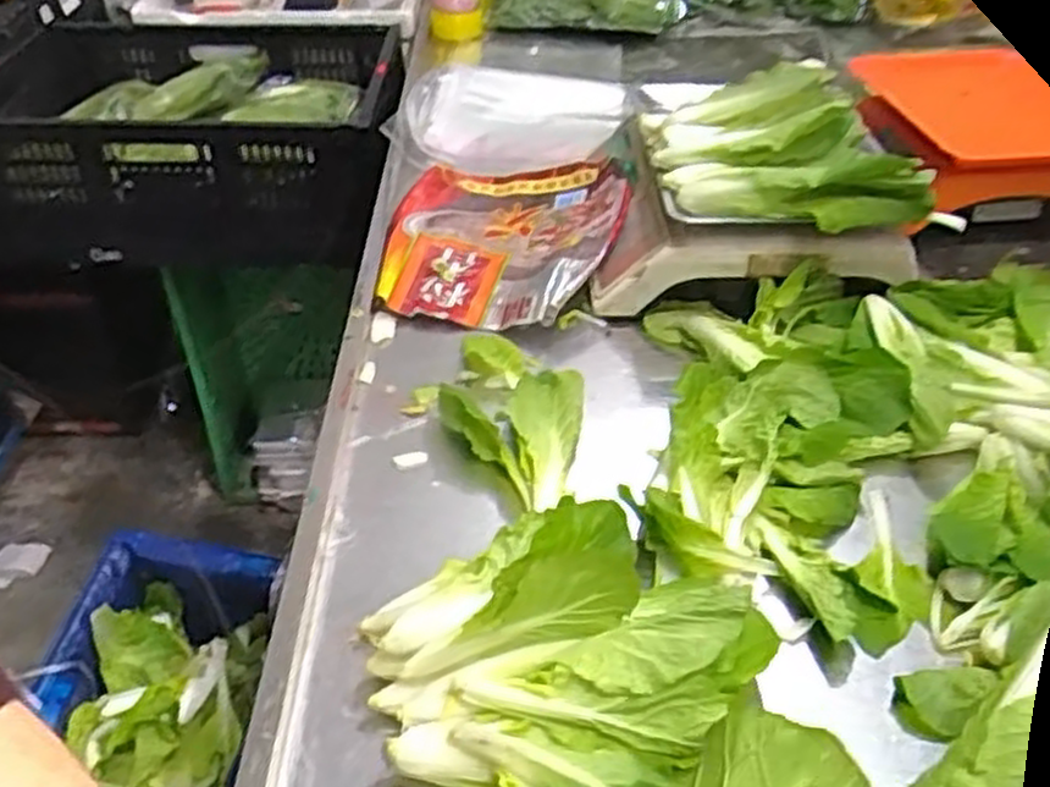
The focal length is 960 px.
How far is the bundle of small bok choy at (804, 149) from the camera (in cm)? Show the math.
Edge pixels: (654, 170), (932, 172)
Real size ≈ 26.9 cm
Apparent size = √((932 - 654)² + (172 - 170)²) = 278 px
Distance from the camera = focal length × real size / apparent size = 960 × 26.9 / 278 = 92.9 cm
